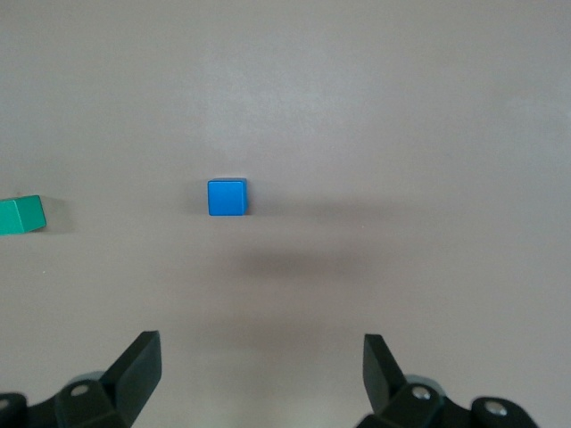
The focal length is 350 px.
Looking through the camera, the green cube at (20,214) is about 0.493m away.
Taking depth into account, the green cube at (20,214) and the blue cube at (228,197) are 0.303m apart.
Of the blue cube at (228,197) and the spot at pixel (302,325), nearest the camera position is the blue cube at (228,197).
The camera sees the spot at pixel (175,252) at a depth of 0.551m.
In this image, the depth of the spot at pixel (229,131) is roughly 0.513m.
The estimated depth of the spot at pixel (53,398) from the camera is 0.110m.
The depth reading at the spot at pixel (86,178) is 0.527m.
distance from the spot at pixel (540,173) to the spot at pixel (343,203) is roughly 0.309m
